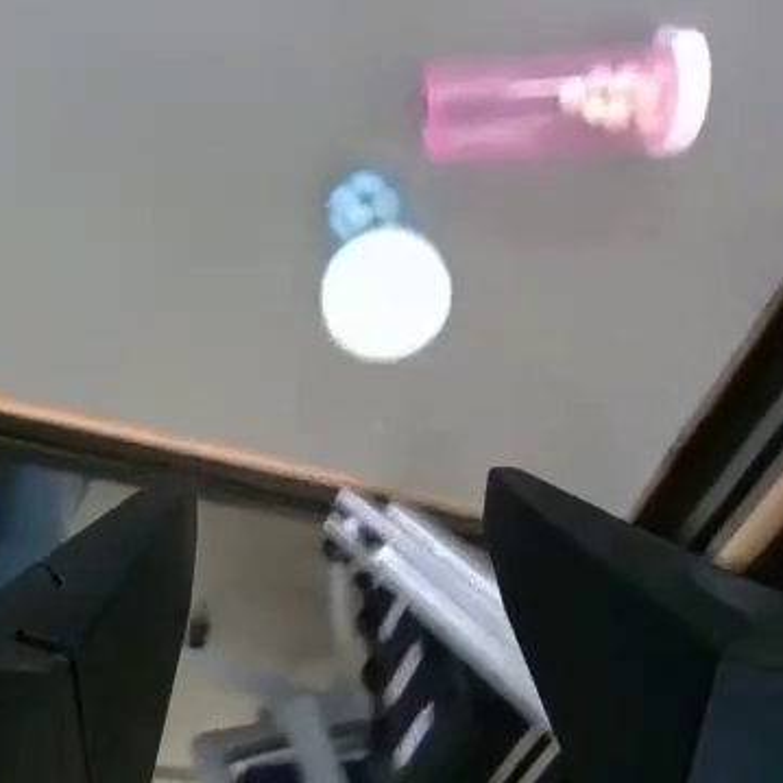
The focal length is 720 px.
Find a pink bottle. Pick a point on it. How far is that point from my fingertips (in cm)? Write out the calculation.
Where the fingertips would meet: pixel (358, 508), depth ~ 10.9 cm
Pink bottle: pixel (607, 103), depth ~ 16.6 cm
Forward = object depth - fingertip depth = 16.6 - 10.9 = 5.7 cm
Right of the fingertips ~ 6.4 cm
Down from the fingertips ~ -8.5 cm
Distance = sqrt(forward**2 + right**2 + down**2) = sqrt(5.7**2 + 6.4**2 + (-8.5)**2) = 12.1 cm
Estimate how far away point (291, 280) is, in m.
0.203
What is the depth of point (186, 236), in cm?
19.6
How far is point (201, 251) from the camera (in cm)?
19.9
